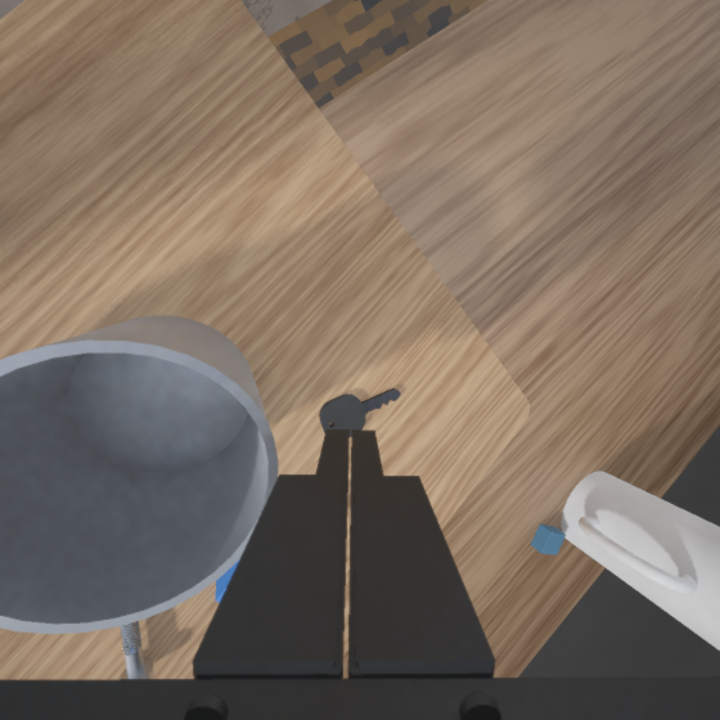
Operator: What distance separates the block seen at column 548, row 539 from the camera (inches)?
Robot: 11.6in
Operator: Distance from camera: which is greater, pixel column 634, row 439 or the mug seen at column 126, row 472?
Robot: Pixel column 634, row 439
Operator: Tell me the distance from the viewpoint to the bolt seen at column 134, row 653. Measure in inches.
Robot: 6.5in
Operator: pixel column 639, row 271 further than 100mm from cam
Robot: Yes
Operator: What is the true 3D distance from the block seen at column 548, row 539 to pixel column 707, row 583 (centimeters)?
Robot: 10.1cm
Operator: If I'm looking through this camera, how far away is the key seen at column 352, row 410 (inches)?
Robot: 7.7in
